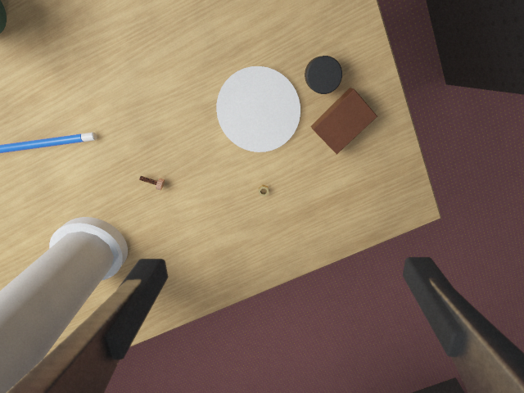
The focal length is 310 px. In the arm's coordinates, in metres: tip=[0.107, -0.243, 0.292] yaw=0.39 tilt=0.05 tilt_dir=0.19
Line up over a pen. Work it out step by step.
Pen: pixel (38, 143)
Where the gripper would land: (273, 118)
Error right in the picture ≈ -0.269 m
Error up in the picture ≈ -0.023 m
Picture right, in the arm's axes = (cos(yaw), sin(yaw)) = (cos(0.39), sin(0.39)) = (0.925, 0.380)
Picture up, in the arm's axes = (-sin(yaw), cos(yaw)) = (-0.380, 0.925)
Move = error right × picture right + error up × picture up = -0.269 × (0.925, 0.380) + (-0.023) × (-0.380, 0.925) = (-0.240, -0.123) m
Goal = tip + move = (0.107, -0.243) + (-0.240, -0.123) = (-0.133, -0.366) m
Distance to move = √((-0.240)² + (-0.123)²) = 0.270 m
Lined up to begin with (within 0.02 m)? 0.270 ≥ 0.02, so no
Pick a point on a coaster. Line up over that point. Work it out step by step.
Coaster: pixel (258, 109)
Where the gripper would land: (273, 118)
Error right in the picture ≈ -0.017 m
Error up in the picture ≈ 0.010 m
Picture right, in the arm's axes = (cos(yaw), sin(yaw)) = (cos(0.39), sin(0.39)) = (0.925, 0.380)
Picture up, in the arm's axes = (-sin(yaw), cos(yaw)) = (-0.380, 0.925)
Move = error right × picture right + error up × picture up = -0.017 × (0.925, 0.380) + 0.010 × (-0.380, 0.925) = (-0.020, 0.003) m
Goal = tip + move = (0.107, -0.243) + (-0.020, 0.003) = (0.087, -0.240) m
Distance to move = √((-0.020)² + 0.003²) = 0.02022 m
Lined up to begin with (within 0.02 m)? 0.02022 ≥ 0.02, so no
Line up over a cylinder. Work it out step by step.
Cylinder: pixel (323, 74)
Where the gripper would land: (273, 118)
Error right in the picture ≈ 0.054 m
Error up in the picture ≈ 0.048 m
Picture right, in the arm's axes = (cos(yaw), sin(yaw)) = (cos(0.39), sin(0.39)) = (0.925, 0.380)
Picture up, in the arm's axes = (-sin(yaw), cos(yaw)) = (-0.380, 0.925)
Move = error right × picture right + error up × picture up = 0.054 × (0.925, 0.380) + 0.048 × (-0.380, 0.925) = (0.032, 0.065) m
Goal = tip + move = (0.107, -0.243) + (0.032, 0.065) = (0.139, -0.178) m
Distance to move = √(0.032² + 0.065²) = 0.072 m
Lined up to begin with (within 0.02 m)? 0.072 ≥ 0.02, so no
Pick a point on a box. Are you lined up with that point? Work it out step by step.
Box: pixel (344, 120)
Where the gripper would land: (273, 118)
Error right in the picture ≈ 0.081 m
Error up in the picture ≈ -0.001 m
Picture right, in the arm's axes = (cos(yaw), sin(yaw)) = (cos(0.39), sin(0.39)) = (0.925, 0.380)
Picture up, in the arm's axes = (-sin(yaw), cos(yaw)) = (-0.380, 0.925)
Move = error right × picture right + error up × picture up = 0.081 × (0.925, 0.380) + (-0.001) × (-0.380, 0.925) = (0.075, 0.030) m
Goal = tip + move = (0.107, -0.243) + (0.075, 0.030) = (0.182, -0.213) m
Distance to move = √(0.075² + 0.030²) = 0.081 m
Lined up (within 0.02 m)? 0.081 ≥ 0.02, so no
